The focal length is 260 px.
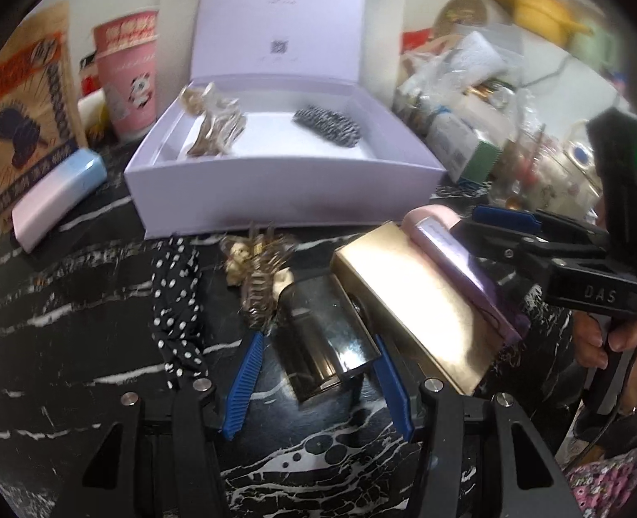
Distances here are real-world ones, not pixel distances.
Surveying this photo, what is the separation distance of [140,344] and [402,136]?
0.269 metres

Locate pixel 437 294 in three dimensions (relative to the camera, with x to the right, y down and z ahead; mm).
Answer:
(62, 18, 122)

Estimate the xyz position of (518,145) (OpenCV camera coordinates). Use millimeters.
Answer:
(298, -173, 267)

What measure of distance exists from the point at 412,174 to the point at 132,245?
21.0 centimetres

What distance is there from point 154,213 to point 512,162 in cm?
42.2

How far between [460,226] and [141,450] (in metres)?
0.174

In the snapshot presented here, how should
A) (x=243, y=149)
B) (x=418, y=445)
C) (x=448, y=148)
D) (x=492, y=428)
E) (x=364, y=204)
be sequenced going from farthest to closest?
1. (x=448, y=148)
2. (x=243, y=149)
3. (x=364, y=204)
4. (x=418, y=445)
5. (x=492, y=428)

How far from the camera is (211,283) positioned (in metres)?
0.147

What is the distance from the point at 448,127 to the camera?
11.12 inches

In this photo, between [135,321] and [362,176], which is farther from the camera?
[362,176]

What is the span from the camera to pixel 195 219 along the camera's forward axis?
0.519 ft

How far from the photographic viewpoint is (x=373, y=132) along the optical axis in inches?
10.49

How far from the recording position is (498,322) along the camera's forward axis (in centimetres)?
11.0

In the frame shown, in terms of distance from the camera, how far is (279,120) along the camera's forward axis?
0.961 feet

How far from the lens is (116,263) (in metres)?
0.141

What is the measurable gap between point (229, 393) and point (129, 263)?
134 mm

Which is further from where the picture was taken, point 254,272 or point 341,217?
point 341,217

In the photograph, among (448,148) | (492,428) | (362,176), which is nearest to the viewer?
(492,428)

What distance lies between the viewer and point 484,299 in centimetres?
11.5

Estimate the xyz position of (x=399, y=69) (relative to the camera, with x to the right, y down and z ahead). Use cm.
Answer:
(11.9, -28.1, 28.7)

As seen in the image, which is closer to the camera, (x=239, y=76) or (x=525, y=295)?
(x=525, y=295)

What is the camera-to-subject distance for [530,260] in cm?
9.7

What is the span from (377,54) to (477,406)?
401 millimetres
